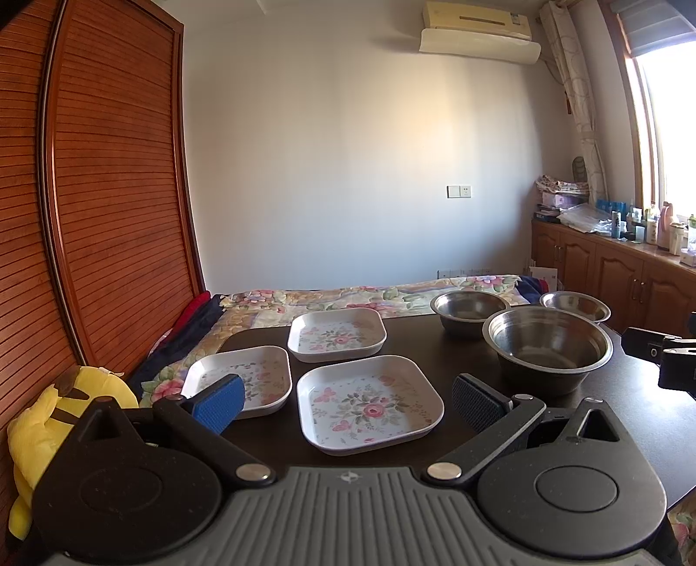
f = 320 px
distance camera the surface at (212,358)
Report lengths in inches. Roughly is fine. 18 inches
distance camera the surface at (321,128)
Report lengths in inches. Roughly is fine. 76 inches
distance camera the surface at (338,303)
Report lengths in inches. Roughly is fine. 55 inches
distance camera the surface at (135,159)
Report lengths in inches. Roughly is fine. 33 inches
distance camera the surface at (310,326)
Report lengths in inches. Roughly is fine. 22 inches
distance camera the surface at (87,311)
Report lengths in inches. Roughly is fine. 25 inches
